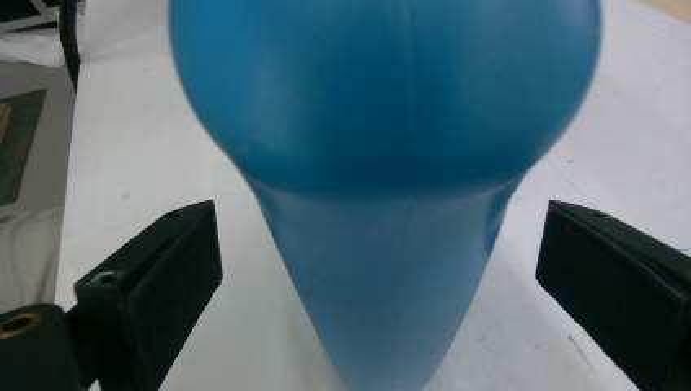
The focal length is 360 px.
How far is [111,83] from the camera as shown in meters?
0.312

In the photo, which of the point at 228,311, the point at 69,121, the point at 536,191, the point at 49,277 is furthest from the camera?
the point at 69,121

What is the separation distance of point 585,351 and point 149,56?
39.7 centimetres

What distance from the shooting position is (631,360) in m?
0.069

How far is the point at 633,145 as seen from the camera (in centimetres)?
22.6

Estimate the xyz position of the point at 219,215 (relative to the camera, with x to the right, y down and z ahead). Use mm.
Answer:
(-78, 13, 221)

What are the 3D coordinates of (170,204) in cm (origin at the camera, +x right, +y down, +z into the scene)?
(-11.3, 0.6, 22.9)

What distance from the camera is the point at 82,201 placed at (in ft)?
0.774

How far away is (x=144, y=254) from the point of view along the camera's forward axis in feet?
0.221

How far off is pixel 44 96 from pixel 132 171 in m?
1.536

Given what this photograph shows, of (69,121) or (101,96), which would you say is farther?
(69,121)

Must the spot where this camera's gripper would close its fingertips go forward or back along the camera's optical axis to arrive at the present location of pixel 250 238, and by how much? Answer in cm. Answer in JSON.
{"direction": "forward", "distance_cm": 9.6}

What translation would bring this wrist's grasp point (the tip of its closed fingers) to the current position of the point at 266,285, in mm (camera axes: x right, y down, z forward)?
(-51, 42, 78)

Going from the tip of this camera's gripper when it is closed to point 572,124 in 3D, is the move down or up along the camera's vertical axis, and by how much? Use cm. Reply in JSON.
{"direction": "up", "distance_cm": 5.5}

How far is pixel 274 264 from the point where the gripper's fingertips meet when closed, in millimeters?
103

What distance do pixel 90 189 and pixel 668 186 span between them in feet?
1.202

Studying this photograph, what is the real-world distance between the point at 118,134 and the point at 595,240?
307 millimetres

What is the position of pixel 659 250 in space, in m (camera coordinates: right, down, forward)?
(0.061, 0.011, 0.069)

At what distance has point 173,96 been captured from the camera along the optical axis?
294mm

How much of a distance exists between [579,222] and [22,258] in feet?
1.540

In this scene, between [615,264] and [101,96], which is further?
[101,96]

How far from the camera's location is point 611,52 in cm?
28.3

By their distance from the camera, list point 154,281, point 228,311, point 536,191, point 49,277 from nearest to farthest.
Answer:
point 154,281, point 228,311, point 536,191, point 49,277

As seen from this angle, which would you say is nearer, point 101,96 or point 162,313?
point 162,313

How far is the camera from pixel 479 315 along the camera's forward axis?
0.172 metres

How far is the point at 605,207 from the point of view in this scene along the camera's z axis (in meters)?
0.201
